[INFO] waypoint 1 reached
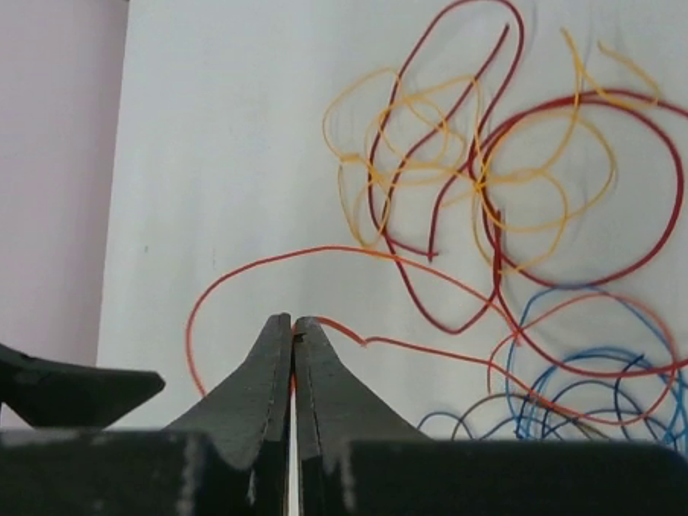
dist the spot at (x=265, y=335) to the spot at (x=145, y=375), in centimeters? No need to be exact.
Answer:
26
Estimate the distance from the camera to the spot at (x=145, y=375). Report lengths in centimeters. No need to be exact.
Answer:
36
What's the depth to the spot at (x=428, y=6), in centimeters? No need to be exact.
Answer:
51
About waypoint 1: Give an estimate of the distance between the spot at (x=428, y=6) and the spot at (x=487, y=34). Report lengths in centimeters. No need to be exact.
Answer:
7
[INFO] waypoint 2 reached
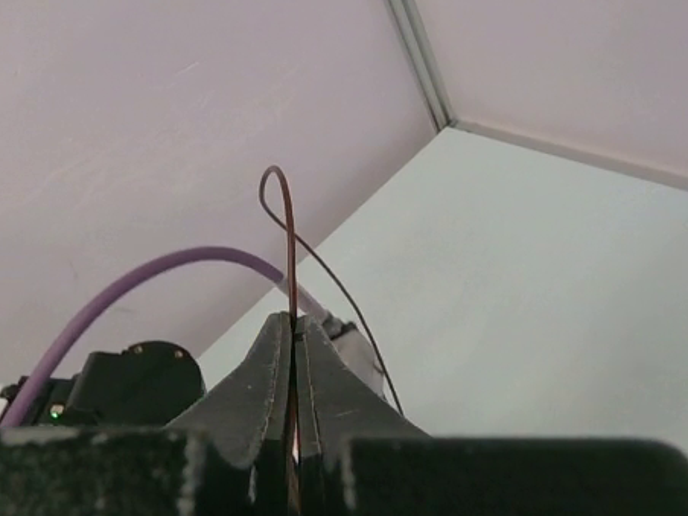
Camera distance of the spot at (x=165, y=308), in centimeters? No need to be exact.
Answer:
87
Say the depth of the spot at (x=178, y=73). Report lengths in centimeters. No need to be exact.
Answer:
76
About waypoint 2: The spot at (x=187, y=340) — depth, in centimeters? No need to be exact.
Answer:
92
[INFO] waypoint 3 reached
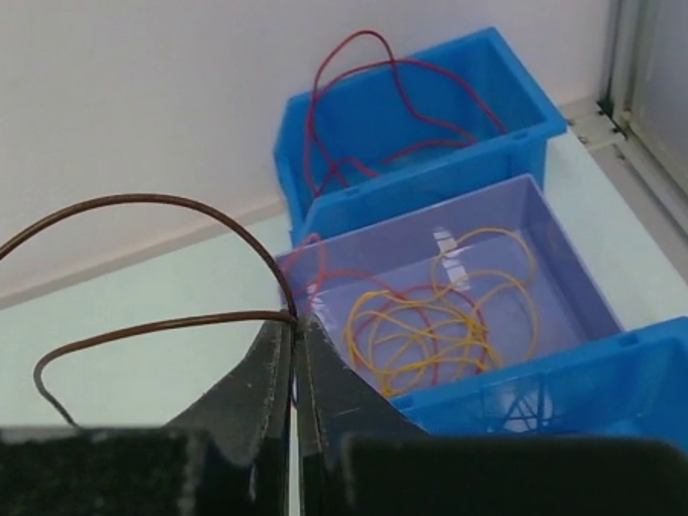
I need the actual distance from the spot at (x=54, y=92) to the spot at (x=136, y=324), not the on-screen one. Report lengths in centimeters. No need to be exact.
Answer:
24
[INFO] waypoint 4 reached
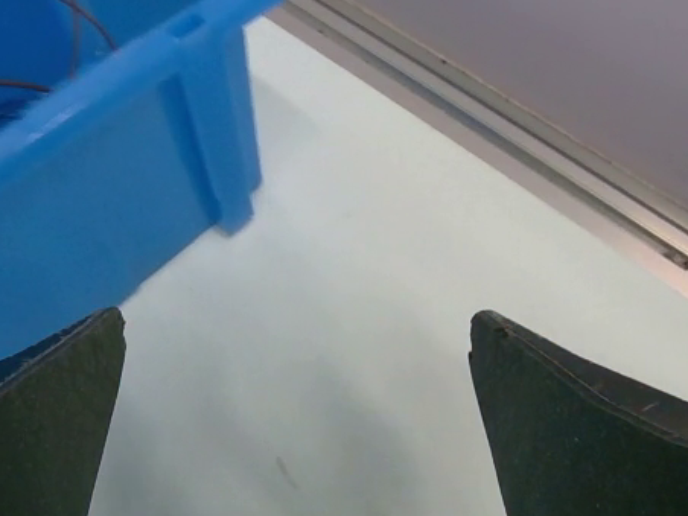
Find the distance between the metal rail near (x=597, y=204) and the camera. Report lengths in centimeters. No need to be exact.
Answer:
29
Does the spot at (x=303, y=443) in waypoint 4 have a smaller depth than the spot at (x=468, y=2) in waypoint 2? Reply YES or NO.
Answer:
YES
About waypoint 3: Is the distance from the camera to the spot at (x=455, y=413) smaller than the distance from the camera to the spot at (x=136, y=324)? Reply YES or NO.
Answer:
YES
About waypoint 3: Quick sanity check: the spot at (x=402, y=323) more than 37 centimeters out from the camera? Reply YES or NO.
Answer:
YES
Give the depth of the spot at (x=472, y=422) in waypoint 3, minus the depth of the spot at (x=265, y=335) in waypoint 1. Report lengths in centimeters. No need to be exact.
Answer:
27
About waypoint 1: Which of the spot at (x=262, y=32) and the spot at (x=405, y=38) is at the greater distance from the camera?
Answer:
spot at (x=262, y=32)
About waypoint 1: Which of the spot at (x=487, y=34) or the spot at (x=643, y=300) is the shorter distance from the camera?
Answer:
spot at (x=643, y=300)
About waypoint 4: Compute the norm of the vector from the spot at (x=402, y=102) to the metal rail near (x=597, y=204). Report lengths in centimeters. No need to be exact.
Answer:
11
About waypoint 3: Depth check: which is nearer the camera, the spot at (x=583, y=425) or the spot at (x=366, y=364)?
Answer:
spot at (x=583, y=425)
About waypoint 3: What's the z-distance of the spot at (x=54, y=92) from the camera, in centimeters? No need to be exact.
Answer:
51
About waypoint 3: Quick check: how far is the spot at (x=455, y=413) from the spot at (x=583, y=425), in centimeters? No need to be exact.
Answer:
11
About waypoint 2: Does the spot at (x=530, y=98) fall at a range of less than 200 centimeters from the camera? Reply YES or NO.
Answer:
YES
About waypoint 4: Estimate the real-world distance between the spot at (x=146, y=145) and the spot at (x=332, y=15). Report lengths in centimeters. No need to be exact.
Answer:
21
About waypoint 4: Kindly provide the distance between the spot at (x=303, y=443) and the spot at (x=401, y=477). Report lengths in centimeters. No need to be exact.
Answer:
4
